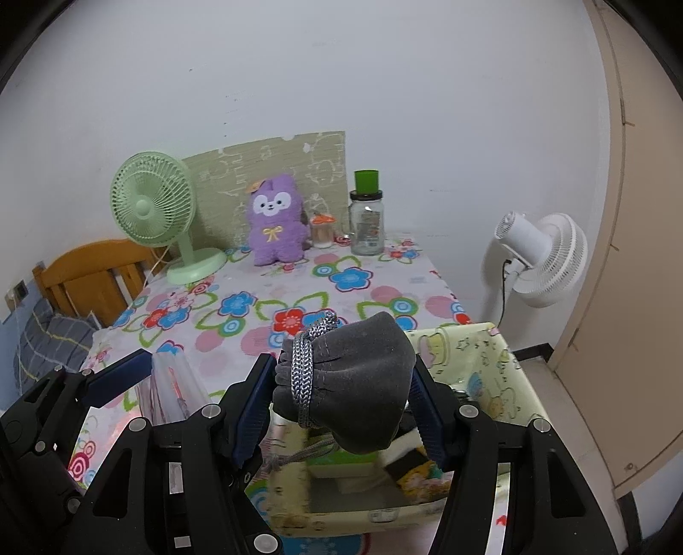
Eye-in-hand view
* **depth of the spot at (342, 515):** 107 mm
* **depth of the spot at (250, 489):** 193 mm
* **depth of the spot at (420, 122):** 551 mm
* **depth of the spot at (481, 330):** 225 mm
* **depth of the spot at (444, 258):** 764 mm
* **depth of the spot at (280, 77):** 472 mm
